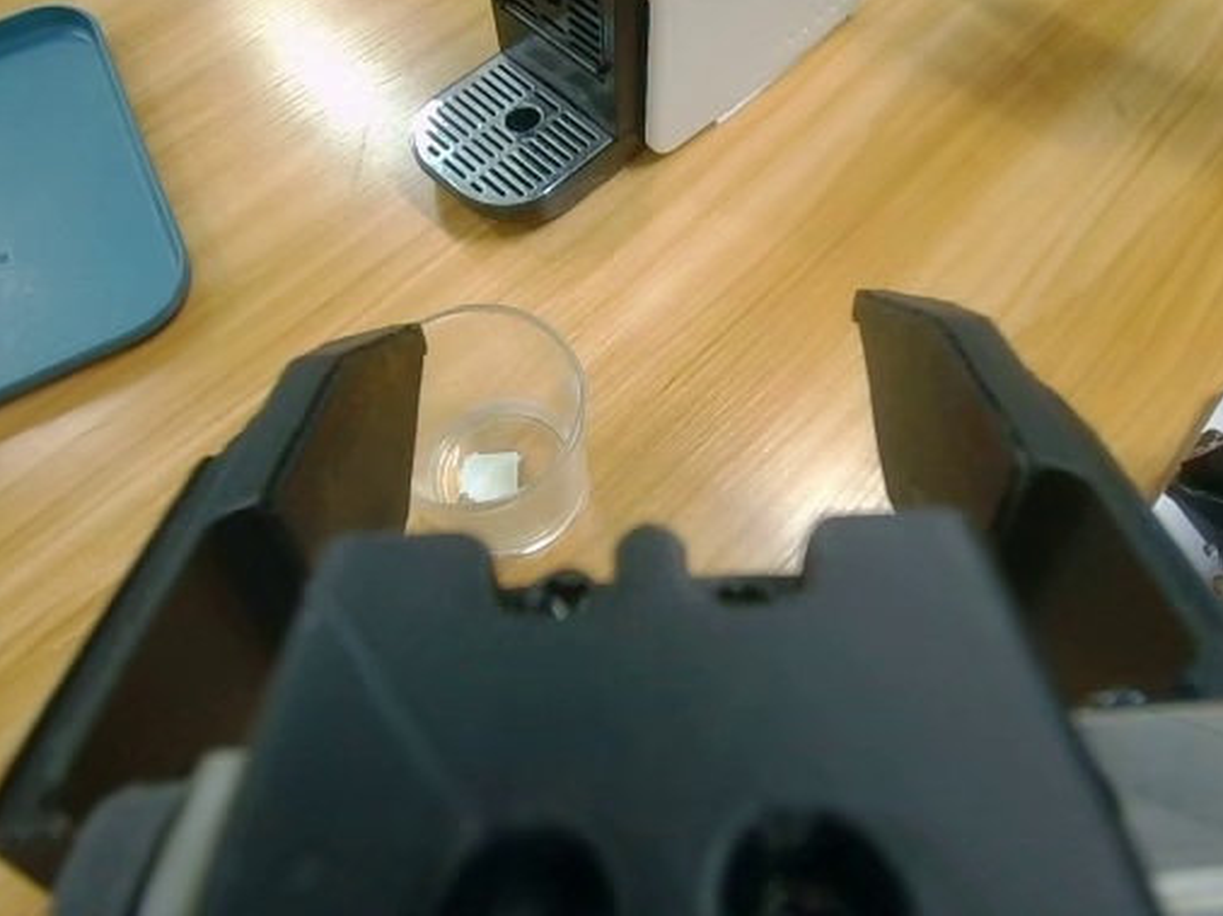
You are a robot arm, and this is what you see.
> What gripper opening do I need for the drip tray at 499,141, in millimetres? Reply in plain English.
About 87 millimetres, judging by the image.
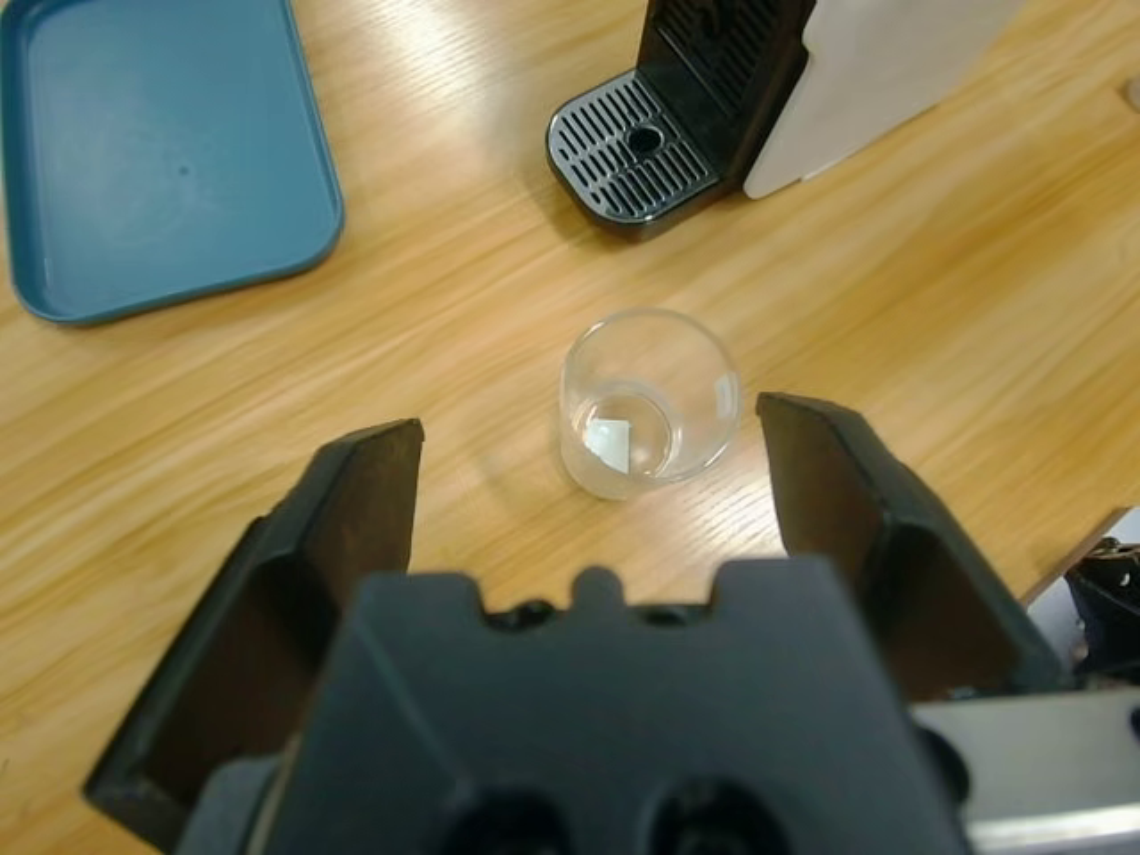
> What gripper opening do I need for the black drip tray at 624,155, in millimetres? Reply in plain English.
About 70 millimetres, judging by the image.
